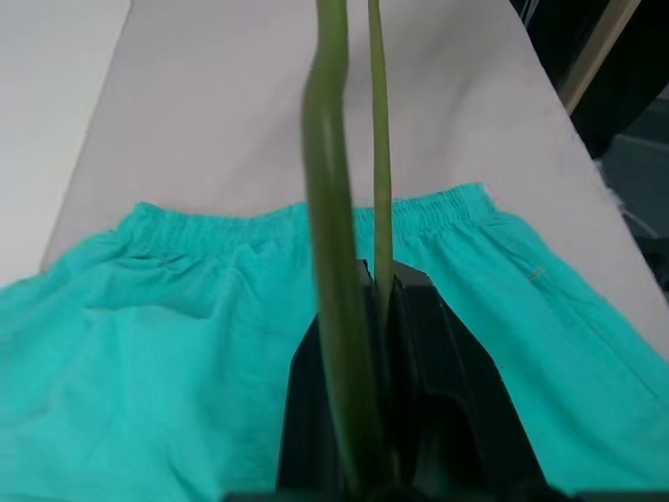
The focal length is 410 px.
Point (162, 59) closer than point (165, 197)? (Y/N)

N

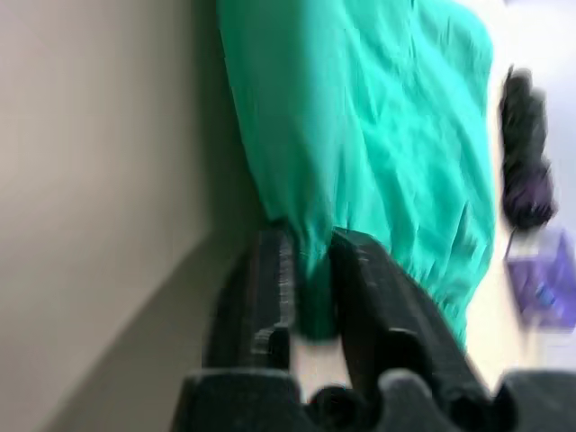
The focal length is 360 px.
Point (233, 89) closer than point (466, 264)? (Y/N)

Y

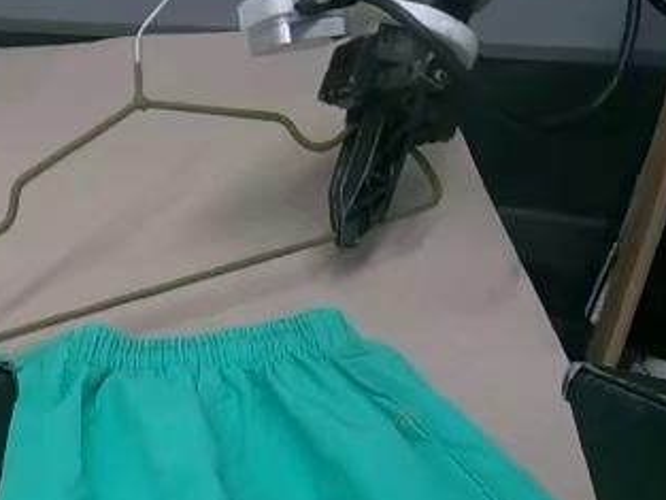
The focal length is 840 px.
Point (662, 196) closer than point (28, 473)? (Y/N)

N

